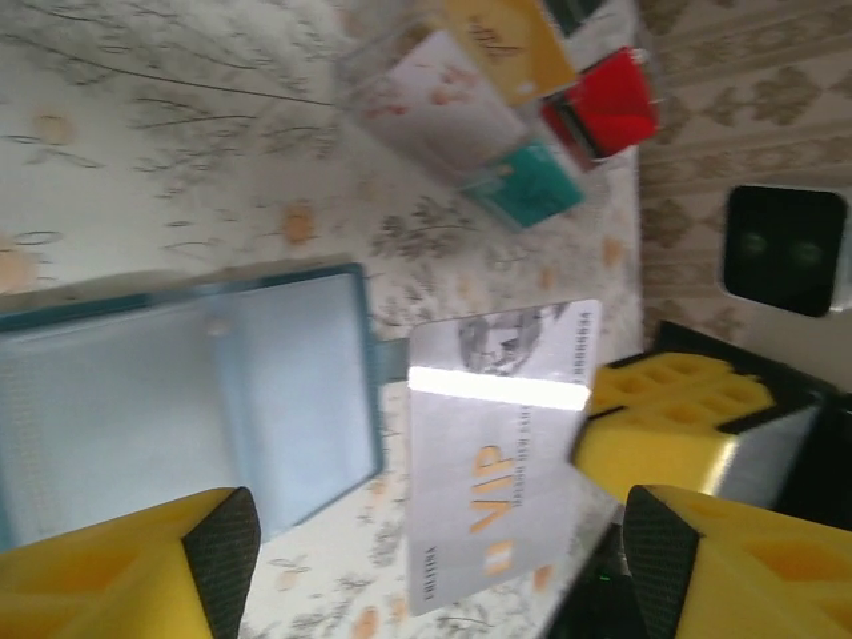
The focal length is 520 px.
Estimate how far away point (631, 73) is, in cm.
29.1
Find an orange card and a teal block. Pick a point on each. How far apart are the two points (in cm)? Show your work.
Orange card: pixel (505, 33), depth ~ 24.2 cm
Teal block: pixel (527, 188), depth ~ 32.7 cm
Gap in the image plane ~ 5.8 cm
Depth gap = 32.7 - 24.2 = 8.5 cm
Straight-line distance = sqrt(gap in the image plane**2 + depth gap**2) = sqrt(5.8**2 + 8.5**2) = 10.3 cm
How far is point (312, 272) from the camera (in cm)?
21.9
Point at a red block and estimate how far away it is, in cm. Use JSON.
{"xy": [606, 108], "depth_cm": 31.1}
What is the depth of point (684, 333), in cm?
20.6
